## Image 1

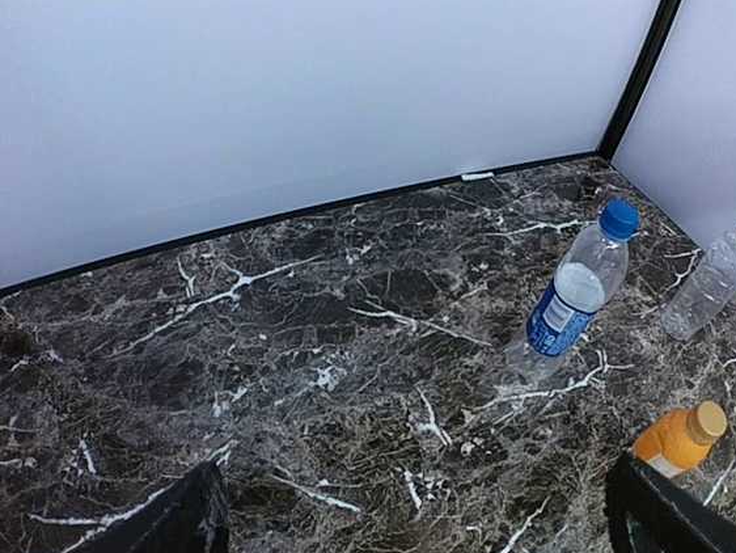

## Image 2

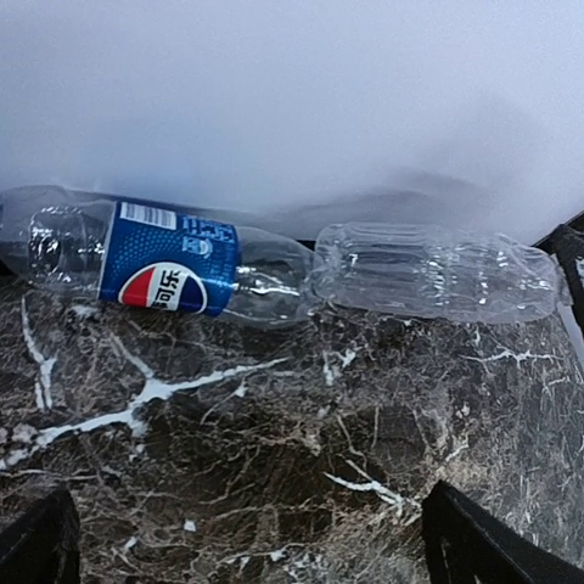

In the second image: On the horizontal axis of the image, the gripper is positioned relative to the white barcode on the right.
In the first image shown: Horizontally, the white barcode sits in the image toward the right.
